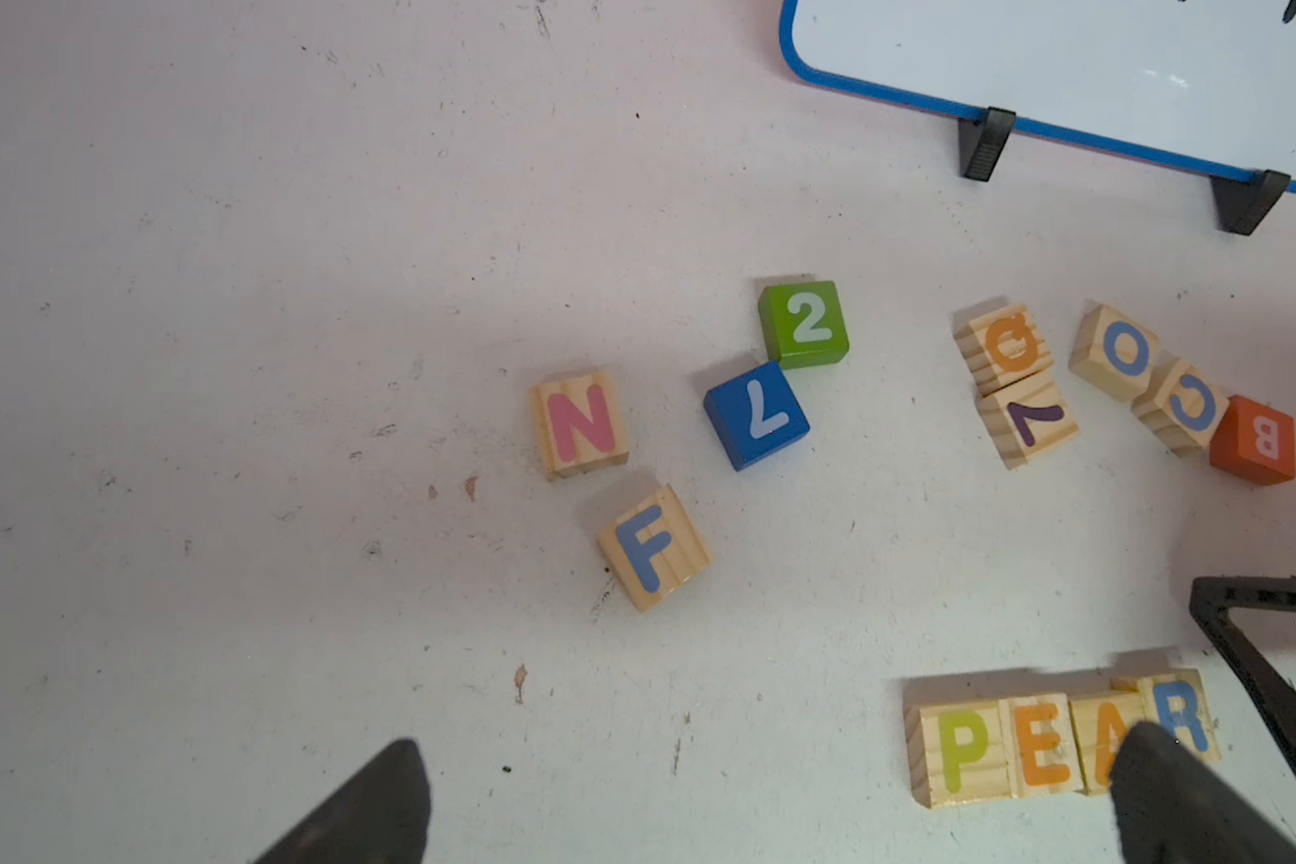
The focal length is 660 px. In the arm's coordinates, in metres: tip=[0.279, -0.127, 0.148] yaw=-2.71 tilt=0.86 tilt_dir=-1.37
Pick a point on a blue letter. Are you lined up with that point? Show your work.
Blue letter: at (639, 552)
Going straight down, the gripper lands at: (642, 720)
Gap right in the image ≈ -0.004 m
Gap up in the image ≈ 0.048 m
Image right, in the arm's axes = (cos(yaw), sin(yaw)) = (cos(-2.71), sin(-2.71)) = (-0.908, -0.418)
Image up, in the arm's axes = (-sin(yaw), cos(yaw)) = (0.418, -0.908)
Move = gap right × image right + gap up × image up = -0.004 × (-0.908, -0.418) + 0.048 × (0.418, -0.908) = (0.024, -0.042) m
New position = tip + move = (0.279, -0.127) + (0.024, -0.042) = (0.303, -0.169) m
Distance to move = √(0.024² + (-0.042)²) = 0.048 m
Lined up (within 0.02 m)? 0.048 ≥ 0.02, so no
